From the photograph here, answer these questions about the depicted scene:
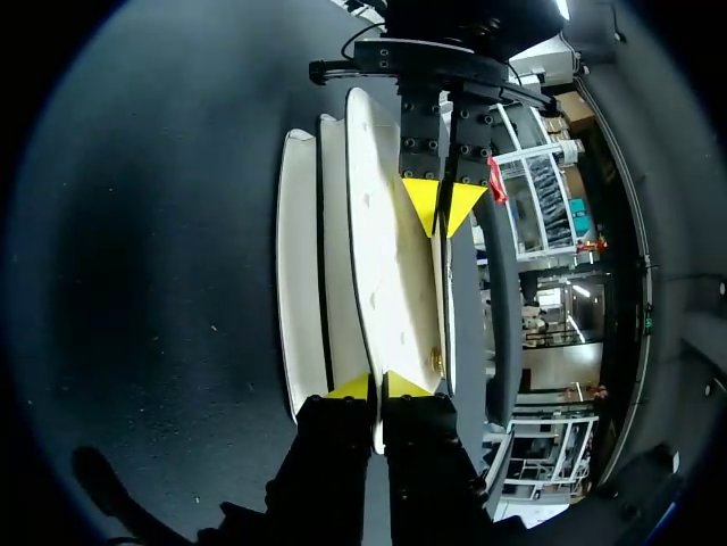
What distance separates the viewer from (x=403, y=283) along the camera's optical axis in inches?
5.45

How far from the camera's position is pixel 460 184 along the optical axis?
125mm

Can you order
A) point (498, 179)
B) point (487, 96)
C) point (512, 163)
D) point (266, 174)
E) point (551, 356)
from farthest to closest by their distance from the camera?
point (551, 356), point (512, 163), point (498, 179), point (266, 174), point (487, 96)

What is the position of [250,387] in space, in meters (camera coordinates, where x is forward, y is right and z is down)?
(0.106, -0.067, 0.056)

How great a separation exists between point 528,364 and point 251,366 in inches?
190.66

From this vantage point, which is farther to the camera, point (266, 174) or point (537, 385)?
point (537, 385)

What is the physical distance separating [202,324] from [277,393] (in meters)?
0.06

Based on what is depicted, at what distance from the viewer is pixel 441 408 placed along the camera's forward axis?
0.235 feet

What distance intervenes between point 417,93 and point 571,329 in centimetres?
509.7

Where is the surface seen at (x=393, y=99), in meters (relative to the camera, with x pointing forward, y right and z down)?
(0.286, 0.025, -0.275)

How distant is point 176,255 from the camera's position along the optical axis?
0.08m

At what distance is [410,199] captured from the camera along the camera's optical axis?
0.509 ft

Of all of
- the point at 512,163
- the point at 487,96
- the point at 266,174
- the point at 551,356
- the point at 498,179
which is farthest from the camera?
the point at 551,356

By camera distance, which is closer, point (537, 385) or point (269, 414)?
point (269, 414)

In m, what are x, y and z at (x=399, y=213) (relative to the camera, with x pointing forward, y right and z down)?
(0.141, 0.014, -0.042)

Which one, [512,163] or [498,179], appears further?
[512,163]

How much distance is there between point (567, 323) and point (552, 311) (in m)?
0.43

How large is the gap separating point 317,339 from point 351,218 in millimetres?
79

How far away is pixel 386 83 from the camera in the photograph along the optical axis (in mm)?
281

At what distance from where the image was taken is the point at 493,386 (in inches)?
37.02

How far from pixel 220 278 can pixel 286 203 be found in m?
0.06

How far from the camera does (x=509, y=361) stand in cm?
89.0

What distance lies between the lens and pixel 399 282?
0.442ft
